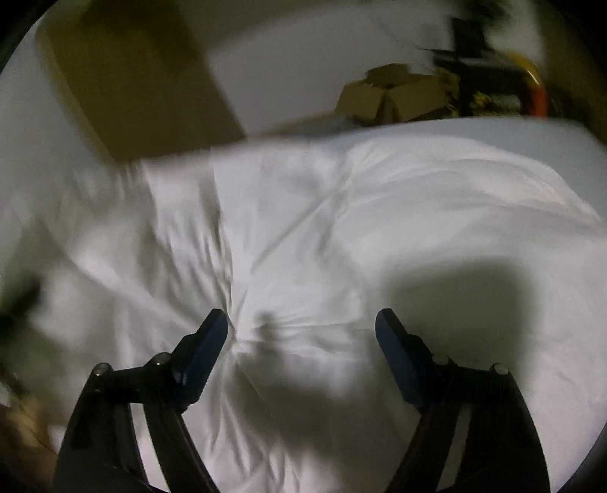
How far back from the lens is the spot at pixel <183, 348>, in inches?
3.1 in.
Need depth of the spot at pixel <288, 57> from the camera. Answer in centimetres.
109.4 cm.
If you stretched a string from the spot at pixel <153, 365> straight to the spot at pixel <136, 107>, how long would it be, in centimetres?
117.9 cm.
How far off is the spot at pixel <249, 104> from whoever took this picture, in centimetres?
139.6 cm.
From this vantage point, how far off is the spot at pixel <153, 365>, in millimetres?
67 mm.
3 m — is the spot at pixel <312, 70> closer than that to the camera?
Yep.
